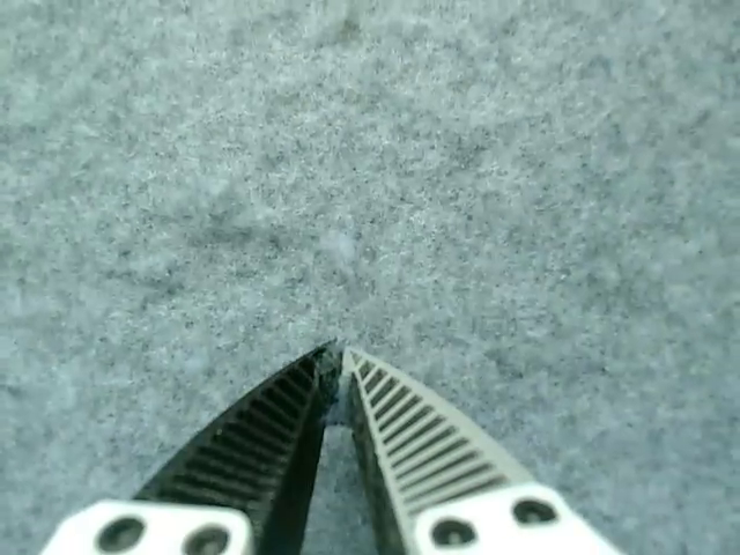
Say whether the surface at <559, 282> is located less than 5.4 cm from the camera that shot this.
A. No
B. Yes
A
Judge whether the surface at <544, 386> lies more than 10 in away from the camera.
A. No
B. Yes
A
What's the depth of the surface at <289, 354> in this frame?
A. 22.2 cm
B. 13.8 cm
B
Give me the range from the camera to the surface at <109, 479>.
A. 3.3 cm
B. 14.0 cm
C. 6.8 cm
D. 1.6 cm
B
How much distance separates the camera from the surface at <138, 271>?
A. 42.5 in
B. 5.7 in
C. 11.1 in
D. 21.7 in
B
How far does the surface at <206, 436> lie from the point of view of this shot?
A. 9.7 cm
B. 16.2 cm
A
